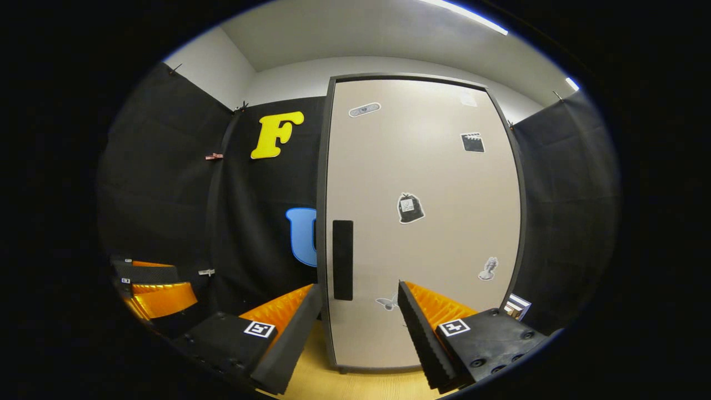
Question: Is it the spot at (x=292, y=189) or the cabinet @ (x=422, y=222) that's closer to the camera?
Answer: Between the cabinet @ (x=422, y=222) and the spot at (x=292, y=189), the nearer to the camera turns out to be the cabinet @ (x=422, y=222).

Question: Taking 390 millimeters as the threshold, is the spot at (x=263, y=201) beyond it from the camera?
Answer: Yep

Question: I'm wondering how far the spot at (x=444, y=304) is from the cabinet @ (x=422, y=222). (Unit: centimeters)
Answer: In the real scene, the cabinet @ (x=422, y=222) and the spot at (x=444, y=304) are separated by 17.6 centimeters, point to point.

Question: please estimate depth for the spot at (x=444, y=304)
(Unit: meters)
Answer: Measured from the camera, the spot at (x=444, y=304) is 0.087 meters away.

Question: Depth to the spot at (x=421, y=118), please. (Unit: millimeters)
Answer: The depth of the spot at (x=421, y=118) is 266 millimeters.

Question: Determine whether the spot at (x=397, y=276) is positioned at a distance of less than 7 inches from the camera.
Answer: Nope

